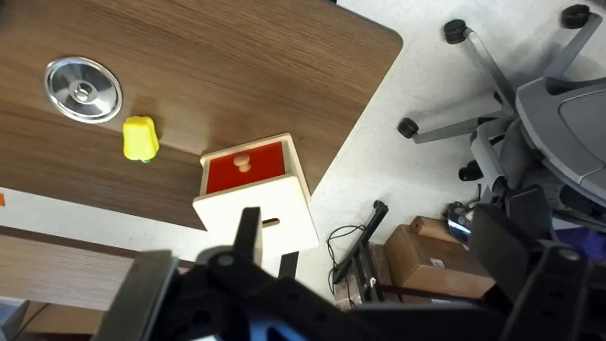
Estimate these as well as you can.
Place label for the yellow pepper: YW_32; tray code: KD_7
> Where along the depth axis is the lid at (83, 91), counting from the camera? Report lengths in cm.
52.4 centimetres.
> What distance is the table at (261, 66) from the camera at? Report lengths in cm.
52.7 centimetres.
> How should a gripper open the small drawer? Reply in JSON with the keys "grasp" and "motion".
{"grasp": "hold the round knob gently", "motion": "pull straight out slowly while keeping the cabinet from sliding"}
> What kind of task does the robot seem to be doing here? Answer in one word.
Manipulation
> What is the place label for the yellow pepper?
It is YW_32.
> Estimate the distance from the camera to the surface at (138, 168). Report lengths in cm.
60.8 centimetres.
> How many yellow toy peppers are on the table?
There is one yellow toy pepper on the table.
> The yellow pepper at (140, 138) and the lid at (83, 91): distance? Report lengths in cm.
9.5 centimetres.
